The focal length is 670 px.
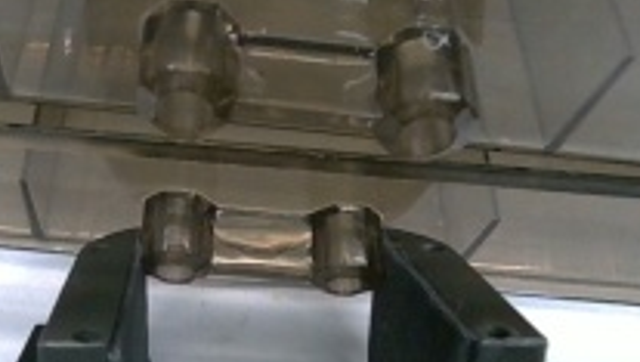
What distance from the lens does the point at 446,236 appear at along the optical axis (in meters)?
0.098

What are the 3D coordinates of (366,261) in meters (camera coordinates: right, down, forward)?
(0.006, 0.011, 0.089)

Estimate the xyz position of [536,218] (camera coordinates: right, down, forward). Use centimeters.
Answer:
(2.8, 0.5, 9.4)

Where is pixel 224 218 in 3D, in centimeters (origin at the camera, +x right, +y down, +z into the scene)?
(-1.3, 0.5, 9.0)

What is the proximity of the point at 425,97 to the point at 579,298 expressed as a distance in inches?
2.79

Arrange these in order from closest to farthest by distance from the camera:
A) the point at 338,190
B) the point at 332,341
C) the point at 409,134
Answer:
the point at 409,134 → the point at 338,190 → the point at 332,341

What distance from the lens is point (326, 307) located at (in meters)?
0.116

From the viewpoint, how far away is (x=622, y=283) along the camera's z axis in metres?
0.111

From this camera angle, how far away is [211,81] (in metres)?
0.062

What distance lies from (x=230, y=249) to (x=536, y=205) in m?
0.040

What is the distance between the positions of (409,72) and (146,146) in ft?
0.108

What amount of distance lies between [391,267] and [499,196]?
1.6 cm

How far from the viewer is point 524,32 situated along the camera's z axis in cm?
6.8

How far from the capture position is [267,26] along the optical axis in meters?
0.065

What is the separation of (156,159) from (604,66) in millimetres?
49

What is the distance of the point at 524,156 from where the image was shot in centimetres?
8.4

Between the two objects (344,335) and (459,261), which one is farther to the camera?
(344,335)

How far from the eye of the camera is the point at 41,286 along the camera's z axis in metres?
0.100

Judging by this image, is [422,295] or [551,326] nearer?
[422,295]

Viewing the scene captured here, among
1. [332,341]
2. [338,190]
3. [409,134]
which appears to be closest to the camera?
[409,134]

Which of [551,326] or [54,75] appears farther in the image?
[551,326]

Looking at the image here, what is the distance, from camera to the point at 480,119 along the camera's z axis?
77mm

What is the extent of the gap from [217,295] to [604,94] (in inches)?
2.61
